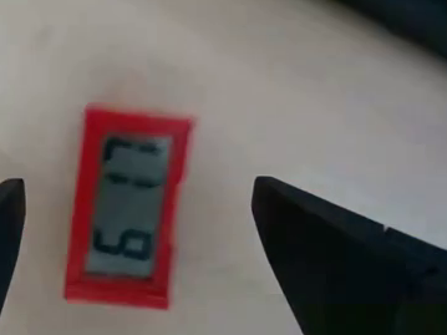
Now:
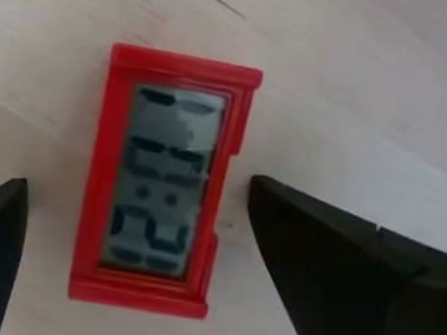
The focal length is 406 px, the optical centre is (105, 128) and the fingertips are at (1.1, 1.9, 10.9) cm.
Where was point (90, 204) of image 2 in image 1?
[72, 225]
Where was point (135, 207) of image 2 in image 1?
[110, 227]
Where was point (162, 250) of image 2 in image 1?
[132, 259]
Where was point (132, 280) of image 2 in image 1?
[112, 283]
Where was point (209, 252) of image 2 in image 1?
[168, 258]
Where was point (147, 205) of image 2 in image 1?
[119, 225]
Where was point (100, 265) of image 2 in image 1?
[87, 273]
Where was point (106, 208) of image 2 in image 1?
[88, 229]
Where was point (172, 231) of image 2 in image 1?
[138, 243]
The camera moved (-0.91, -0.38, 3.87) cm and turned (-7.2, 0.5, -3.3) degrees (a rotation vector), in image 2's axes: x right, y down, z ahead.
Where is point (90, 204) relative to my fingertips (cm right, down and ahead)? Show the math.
Match in image 1: (72, 225)
Lens distortion: small
With the camera's turn undone = (72, 225) rotated by (7.2, -0.5, 3.3) degrees = (65, 170)
Disparity in y = 170 - 204 = -34 px
Pixels from centre = 170 - 128 = 42 px
Depth = (focal length * move down - pixels from centre * move ahead) / disparity = (406 * (-0.38) - 42 * 3.87) / (-34) = (-154.28 - 162.54) / (-34) = -316.82 / (-34) = 9.3 cm
Right of the camera = (x - centre x) * depth / focal length = (90 - 105) * 9.3 / 406 = -0.3 cm
Down from the camera = (y - centre y) * depth / focal length = (204 - 128) * 9.3 / 406 = 1.7 cm
Offset = (right, down, depth) - fingertips = (-0.3, 1.7, 9.3) - (1.1, 1.9, 10.9) = (-1.4, -0.2, -1.6) cm
Would the fingertips close on that exact spot? yes
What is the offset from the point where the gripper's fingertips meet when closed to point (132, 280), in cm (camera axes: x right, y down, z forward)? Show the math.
Match in image 1: (112, 283)
Lens distortion: small
With the camera's turn undone = (112, 283) rotated by (7.2, -0.5, 3.3) degrees = (101, 227)
Disparity in y = 227 - 280 = -53 px
Pixels from centre = 227 - 128 = 99 px
Depth = (focal length * move down - pixels from centre * move ahead) / disparity = (406 * (-0.38) - 99 * 3.87) / (-53) = (-154.28 - 383.13) / (-53) = -537.41 / (-53) = 10.1 cm
Right of the camera = (x - centre x) * depth / focal length = (132 - 105) * 10.1 / 406 = 0.7 cm
Down from the camera = (y - centre y) * depth / focal length = (280 - 128) * 10.1 / 406 = 3.8 cm
Offset = (right, down, depth) - fingertips = (0.7, 3.8, 10.1) - (1.1, 1.9, 10.9) = (-0.4, 1.9, -0.8) cm
Would the fingertips close on that exact spot? maybe
